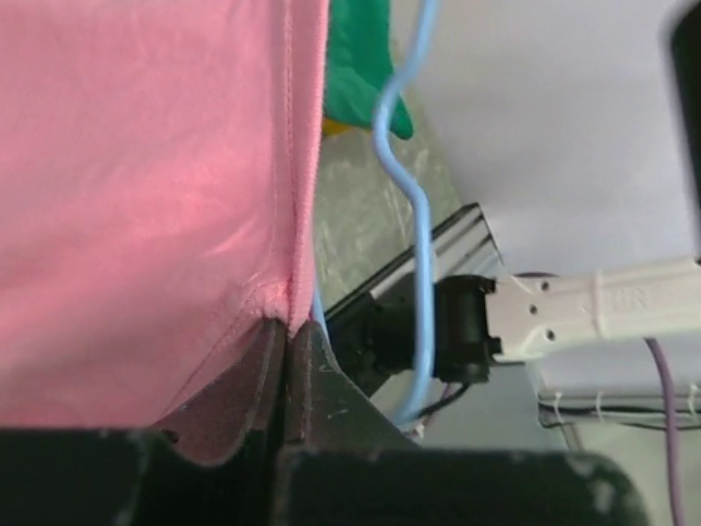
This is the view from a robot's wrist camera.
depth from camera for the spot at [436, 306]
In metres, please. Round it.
0.49

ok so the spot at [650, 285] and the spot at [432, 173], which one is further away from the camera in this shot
spot at [432, 173]

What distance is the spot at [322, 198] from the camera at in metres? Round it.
0.56

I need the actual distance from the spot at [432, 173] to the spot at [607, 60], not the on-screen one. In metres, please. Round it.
0.22

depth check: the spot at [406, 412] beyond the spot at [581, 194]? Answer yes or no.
No

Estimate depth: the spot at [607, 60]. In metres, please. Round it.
0.64

